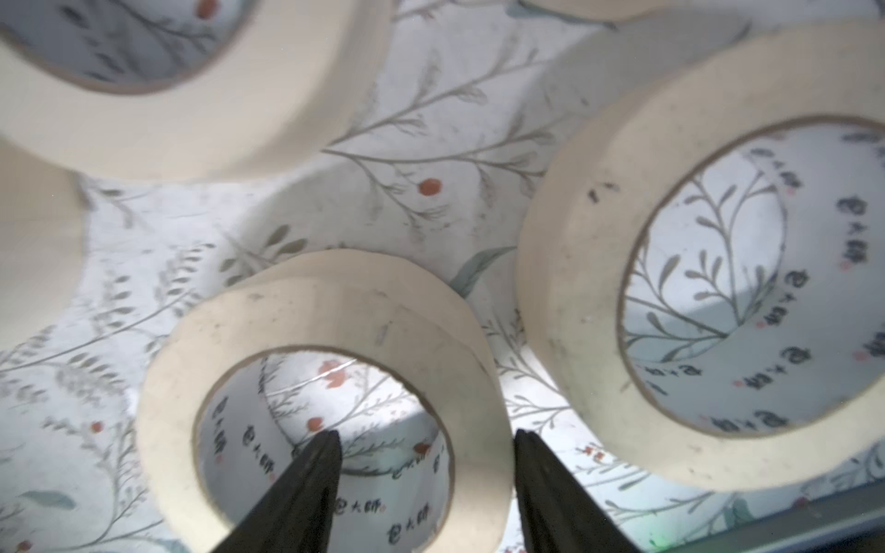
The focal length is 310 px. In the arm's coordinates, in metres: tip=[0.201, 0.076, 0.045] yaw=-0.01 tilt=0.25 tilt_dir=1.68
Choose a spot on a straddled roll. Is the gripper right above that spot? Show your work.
Straddled roll: at (335, 307)
Where the gripper would land: (434, 380)
Offset right in the picture ≈ -0.025 m
Offset up in the picture ≈ 0.044 m
Picture right, in the arm's axes = (cos(yaw), sin(yaw)) = (cos(-0.01), sin(-0.01)) = (1.000, -0.010)
Picture up, in the arm's axes = (-sin(yaw), cos(yaw)) = (0.010, 1.000)
Move = offset right × picture right + offset up × picture up = -0.025 × (1.000, -0.010) + 0.044 × (0.010, 1.000) = (-0.025, 0.044) m
New position = tip + move = (0.201, 0.076) + (-0.025, 0.044) = (0.176, 0.120) m
Distance to move = √((-0.025)² + 0.044²) = 0.051 m
Lined up (within 0.02 m)? 0.051 ≥ 0.02, so no
